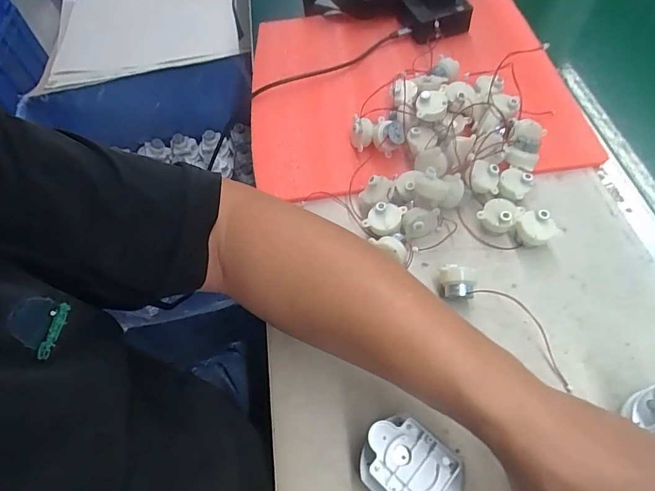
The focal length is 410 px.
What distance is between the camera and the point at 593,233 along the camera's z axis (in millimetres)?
395

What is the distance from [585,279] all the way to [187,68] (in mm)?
848

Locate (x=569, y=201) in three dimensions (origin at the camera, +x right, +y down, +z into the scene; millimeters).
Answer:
(247, -45, 417)

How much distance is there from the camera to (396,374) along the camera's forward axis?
0.801 ft

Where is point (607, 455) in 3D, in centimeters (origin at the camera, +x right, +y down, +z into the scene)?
(13.4, 10.0, 19.5)

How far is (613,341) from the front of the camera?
0.338 meters

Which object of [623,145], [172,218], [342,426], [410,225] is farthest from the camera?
[623,145]

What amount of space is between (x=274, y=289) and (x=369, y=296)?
67 mm

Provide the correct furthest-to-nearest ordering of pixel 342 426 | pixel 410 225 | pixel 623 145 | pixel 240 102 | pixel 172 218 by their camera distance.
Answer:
pixel 240 102 > pixel 623 145 > pixel 410 225 > pixel 342 426 > pixel 172 218

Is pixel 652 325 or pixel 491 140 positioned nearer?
pixel 652 325

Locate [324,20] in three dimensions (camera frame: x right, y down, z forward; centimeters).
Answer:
(-0.4, -32.2, 58.6)

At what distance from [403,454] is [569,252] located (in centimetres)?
24.9

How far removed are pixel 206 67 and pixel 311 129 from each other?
0.505m

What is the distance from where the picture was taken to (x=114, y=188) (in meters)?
0.230

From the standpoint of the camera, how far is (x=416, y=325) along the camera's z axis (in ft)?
0.777

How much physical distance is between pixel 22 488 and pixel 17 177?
0.137m

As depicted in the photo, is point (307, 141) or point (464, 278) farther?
point (307, 141)

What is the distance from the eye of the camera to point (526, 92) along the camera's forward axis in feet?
1.429

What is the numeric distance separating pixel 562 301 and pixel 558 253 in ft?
0.164

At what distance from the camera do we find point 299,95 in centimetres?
51.6

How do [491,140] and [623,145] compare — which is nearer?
[491,140]

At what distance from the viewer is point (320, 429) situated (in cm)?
31.8

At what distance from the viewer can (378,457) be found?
26.7 cm
